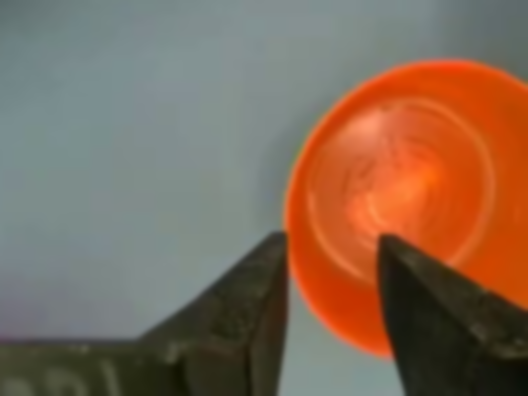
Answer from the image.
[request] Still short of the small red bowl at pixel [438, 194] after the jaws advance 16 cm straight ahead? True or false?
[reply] false
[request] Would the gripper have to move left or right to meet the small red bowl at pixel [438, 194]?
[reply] right
